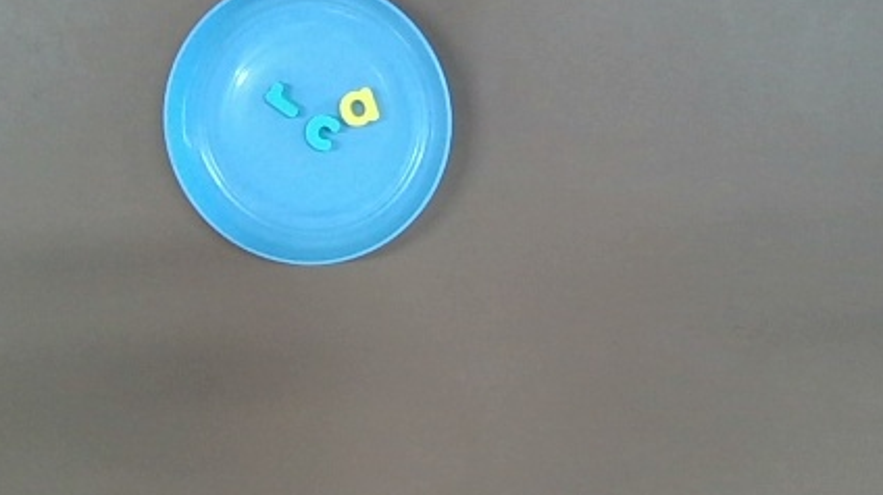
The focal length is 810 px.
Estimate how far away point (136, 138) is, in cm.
58.3
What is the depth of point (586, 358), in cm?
59.4
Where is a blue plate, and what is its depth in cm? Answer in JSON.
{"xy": [223, 129], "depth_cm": 57.1}
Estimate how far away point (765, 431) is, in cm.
59.6
